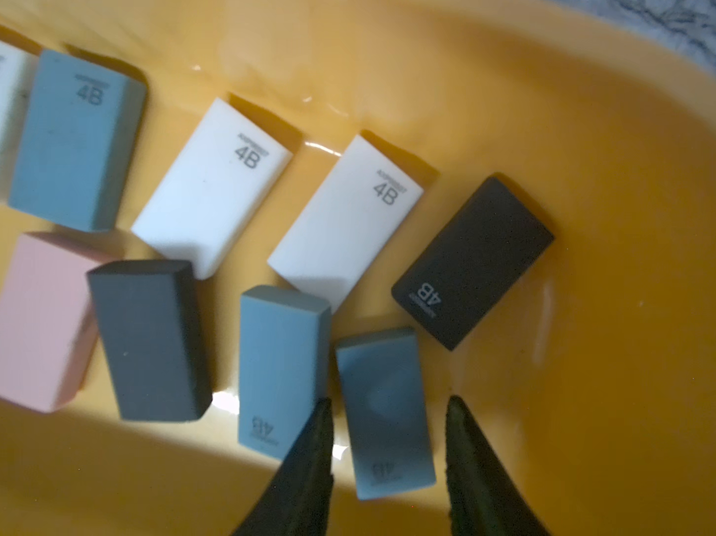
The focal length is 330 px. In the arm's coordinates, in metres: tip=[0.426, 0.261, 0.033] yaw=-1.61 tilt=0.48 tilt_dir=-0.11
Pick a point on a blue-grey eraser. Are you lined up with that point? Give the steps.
Blue-grey eraser: at (386, 404)
Spot straight below the gripper: (393, 417)
Error right in the picture: about -0.002 m
Error up in the picture: about 0.003 m
Picture right, in the arm's axes = (cos(yaw), sin(yaw)) = (cos(-1.61), sin(-1.61)) = (-0.039, -0.999)
Picture up, in the arm's axes = (-sin(yaw), cos(yaw)) = (0.999, -0.039)
Move = error right * picture right + error up * picture up = -0.002 * (-0.039, -0.999) + 0.003 * (0.999, -0.039) = (0.003, 0.002) m
New position = tip + move = (0.426, 0.261) + (0.003, 0.002) = (0.429, 0.263) m
Length of the move = sqrt(0.003^2 + 0.002^2) = 0.004 m
Lined up (within 0.02 m)? 0.004 < 0.02, so yes
